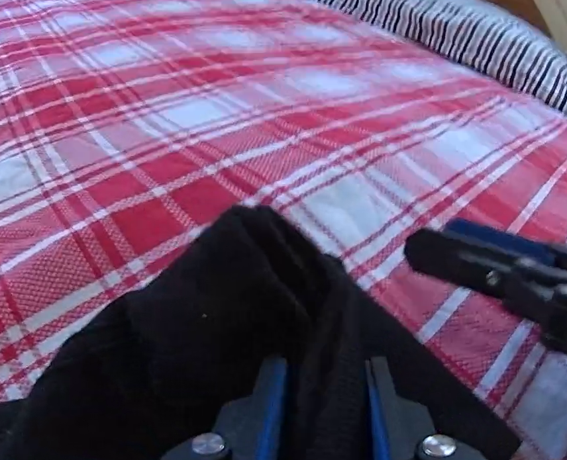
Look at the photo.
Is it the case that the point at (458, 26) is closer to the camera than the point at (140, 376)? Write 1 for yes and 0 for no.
0
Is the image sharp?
No, it is somewhat soft and blurry.
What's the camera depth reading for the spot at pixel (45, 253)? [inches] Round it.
7 inches
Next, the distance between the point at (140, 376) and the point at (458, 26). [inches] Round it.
30 inches
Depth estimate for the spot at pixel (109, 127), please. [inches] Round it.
11 inches
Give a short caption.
Gripper holding black fabric over red plaid
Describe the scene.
A gripper's dark jaws with blue inner edges hold up a fold of black fabric over a surface covered in red and white plaid cloth. Another dark, jaw-like part reaches in from the right. Black and white striped fabric is visible at the top right.
